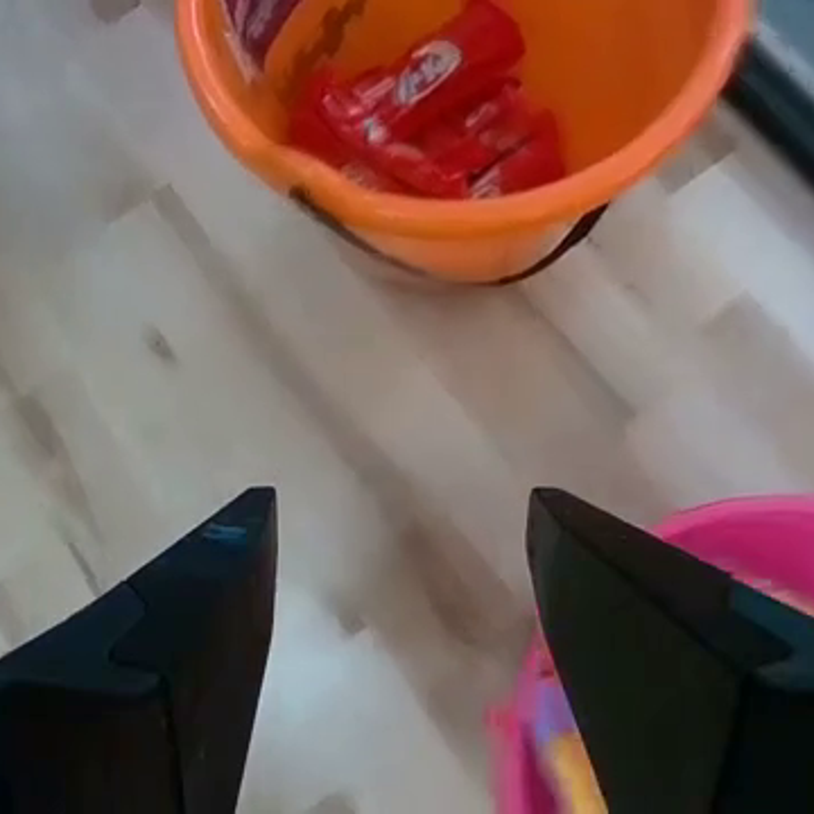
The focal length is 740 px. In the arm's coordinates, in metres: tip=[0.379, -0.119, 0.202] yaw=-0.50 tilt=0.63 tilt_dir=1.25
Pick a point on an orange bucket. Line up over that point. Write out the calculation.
Orange bucket: at (629, 59)
Spot straight below the gripper: (439, 571)
Offset right in the picture ≈ 0.072 m
Offset up in the picture ≈ 0.171 m
Picture right, in the arm's axes = (cos(yaw), sin(yaw)) = (cos(-0.50), sin(-0.50)) = (0.878, -0.479)
Picture up, in the arm's axes = (-sin(yaw), cos(yaw)) = (0.479, 0.878)
Move = offset right × picture right + offset up × picture up = 0.072 × (0.878, -0.479) + 0.171 × (0.479, 0.878) = (0.145, 0.116) m
New position = tip + move = (0.379, -0.119) + (0.145, 0.116) = (0.524, -0.003) m
Distance to move = √(0.145² + 0.116²) = 0.186 m
Lined up before the move (within 0.02 m)? 0.186 ≥ 0.02, so no
